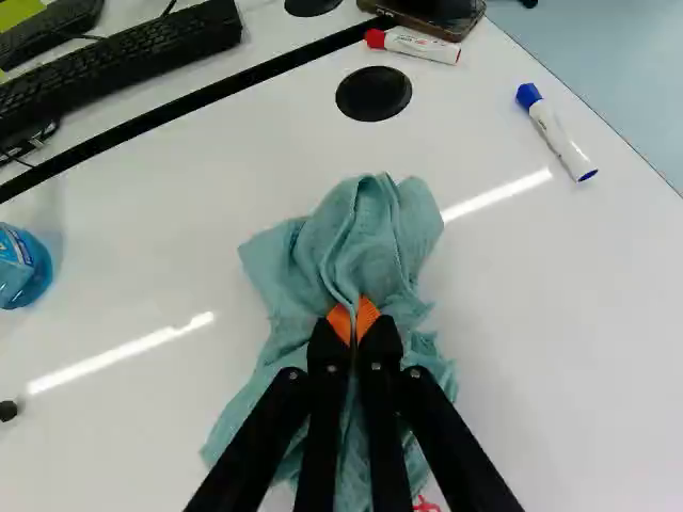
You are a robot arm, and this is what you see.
> What depth does the camera see pixel (x=143, y=335) at?
(A) 118 centimeters (B) 23 centimeters (C) 40 centimeters (D) 68 centimeters
B
> What depth does the camera see the white worktop near (x=556, y=374) at?
(A) 19 centimeters (B) 41 centimeters (C) 60 centimeters (D) 28 centimeters
A
> What depth does the camera see pixel (x=77, y=469) at?
(A) 9 centimeters (B) 43 centimeters (C) 19 centimeters (D) 4 centimeters
C
